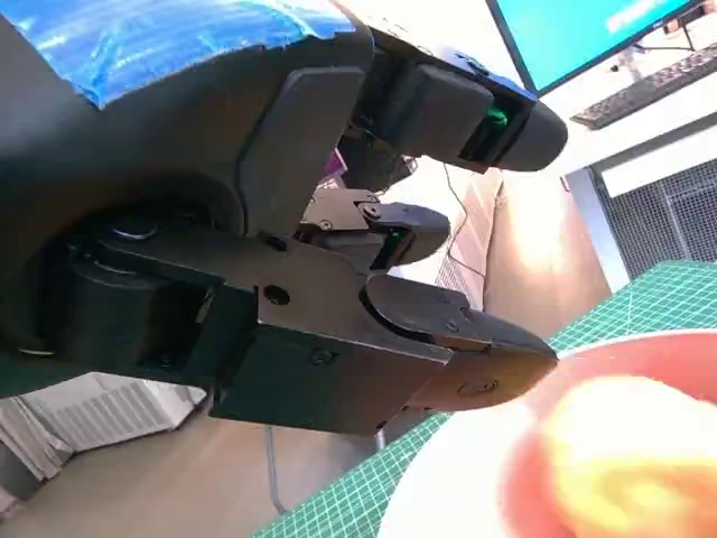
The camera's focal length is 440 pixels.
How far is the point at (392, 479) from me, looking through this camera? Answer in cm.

Approximately 35 cm

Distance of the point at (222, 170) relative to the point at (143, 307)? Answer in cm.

Approximately 2 cm

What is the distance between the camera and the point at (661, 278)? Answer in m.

Approximately 0.42 m

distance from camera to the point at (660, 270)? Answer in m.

Approximately 0.43 m

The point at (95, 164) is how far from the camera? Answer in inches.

Approximately 2 in

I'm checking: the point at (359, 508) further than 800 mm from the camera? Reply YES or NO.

NO

